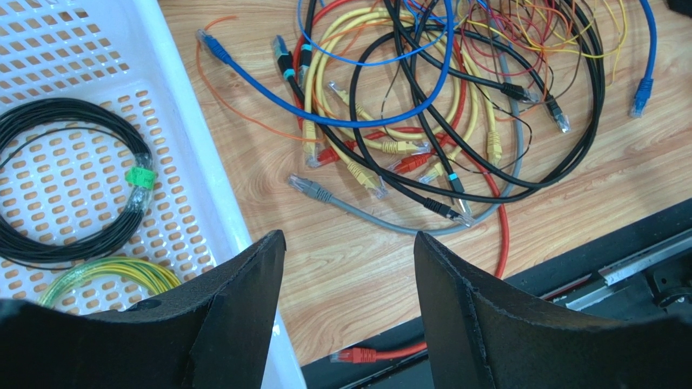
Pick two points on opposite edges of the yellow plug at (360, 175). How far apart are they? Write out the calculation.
True size ≈ 4.5 cm
Edges: (347, 165), (386, 194)
Size in pixels = √((386 − 347)² + (194 − 165)²) = 49 px
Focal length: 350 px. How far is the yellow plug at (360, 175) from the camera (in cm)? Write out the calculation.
Depth = focal length × true size / size in pixels = 350 × 4.5 / 49 = 32.1 cm
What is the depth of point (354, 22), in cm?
35.4
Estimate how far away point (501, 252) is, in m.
0.356
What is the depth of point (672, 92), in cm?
41.3
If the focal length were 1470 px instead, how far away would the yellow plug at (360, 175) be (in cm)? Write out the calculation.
Depth = focal length × true size / size in pixels = 1470 × 4.5 / 49 = 135.0 cm
